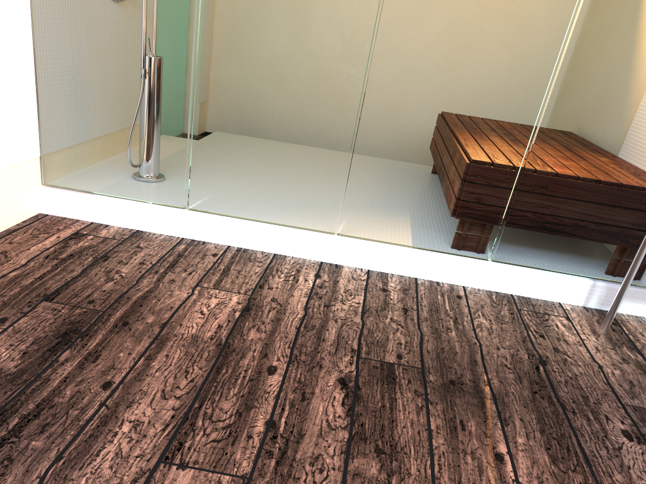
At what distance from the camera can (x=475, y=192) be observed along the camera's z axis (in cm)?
231

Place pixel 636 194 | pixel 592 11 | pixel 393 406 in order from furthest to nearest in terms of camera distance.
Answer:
pixel 636 194
pixel 592 11
pixel 393 406

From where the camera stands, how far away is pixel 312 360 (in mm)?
1763

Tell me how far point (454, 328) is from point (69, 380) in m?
1.32

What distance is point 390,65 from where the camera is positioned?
2153 mm

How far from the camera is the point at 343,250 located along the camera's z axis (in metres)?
2.47

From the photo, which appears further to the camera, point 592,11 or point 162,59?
point 162,59

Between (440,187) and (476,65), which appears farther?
(440,187)

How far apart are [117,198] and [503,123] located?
1685 mm

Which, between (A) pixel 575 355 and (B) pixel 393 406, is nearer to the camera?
(B) pixel 393 406

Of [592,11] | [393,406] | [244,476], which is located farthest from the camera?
[592,11]

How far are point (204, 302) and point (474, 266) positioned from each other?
117 centimetres

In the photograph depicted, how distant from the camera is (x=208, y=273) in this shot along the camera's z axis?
223 cm

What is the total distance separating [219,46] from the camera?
2200 millimetres

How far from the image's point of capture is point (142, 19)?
219 cm

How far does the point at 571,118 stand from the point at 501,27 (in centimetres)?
44

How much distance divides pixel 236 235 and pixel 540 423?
4.80 ft

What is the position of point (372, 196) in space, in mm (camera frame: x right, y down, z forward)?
(210, -286, 2372)

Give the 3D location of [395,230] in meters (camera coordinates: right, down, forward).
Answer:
(0.31, -0.14, 2.43)

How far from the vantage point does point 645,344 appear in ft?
7.21

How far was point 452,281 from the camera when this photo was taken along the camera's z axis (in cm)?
247

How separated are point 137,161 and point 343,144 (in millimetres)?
904

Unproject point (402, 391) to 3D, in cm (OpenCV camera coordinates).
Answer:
(24, 38, 168)
